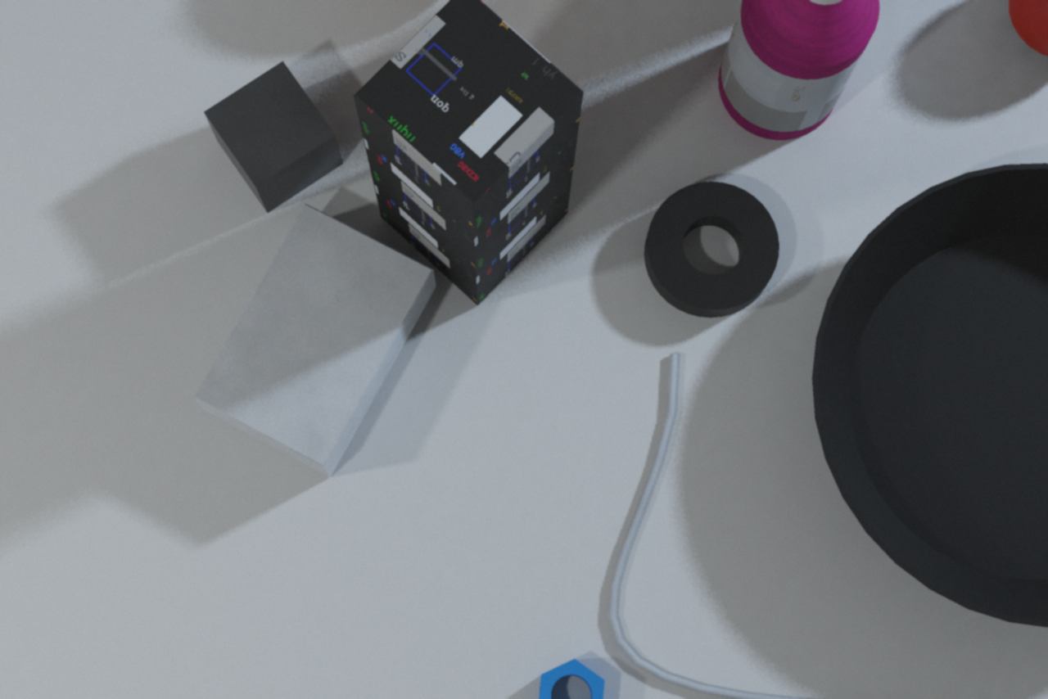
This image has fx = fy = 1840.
Which is more close to camera, the block seen at 274,137 or the box seen at 471,144?
Options: the box | the block
the box
Tell me the distance from the camera to the spot at pixel 967,200.
Options: 54 inches | 76 inches | 38 inches | 108 inches
38 inches
what is distance between the box seen at 471,144 and the block seen at 274,137
Options: 15 inches | 7 inches | 4 inches
7 inches
Tell me how far into the scene the spot at pixel 820,324 sits, measured from the camera.
Options: 20 inches | 37 inches | 68 inches
37 inches
